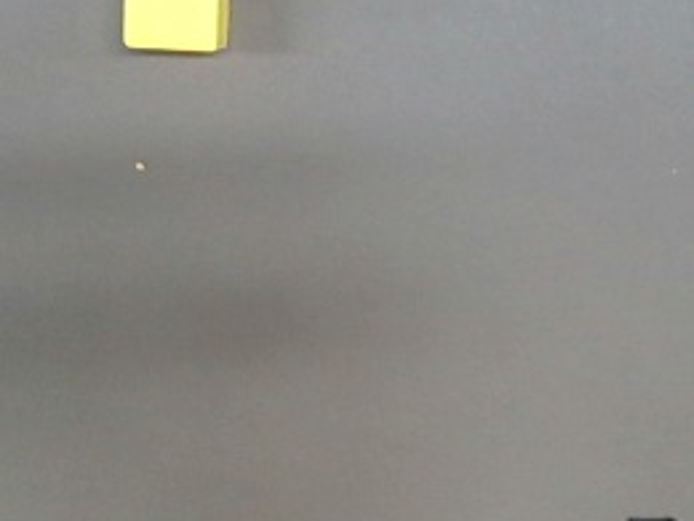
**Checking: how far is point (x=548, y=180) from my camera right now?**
592 mm

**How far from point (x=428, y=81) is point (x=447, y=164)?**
49 mm

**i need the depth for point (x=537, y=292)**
608 mm

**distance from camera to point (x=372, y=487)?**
645 mm

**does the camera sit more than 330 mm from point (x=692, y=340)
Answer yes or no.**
yes

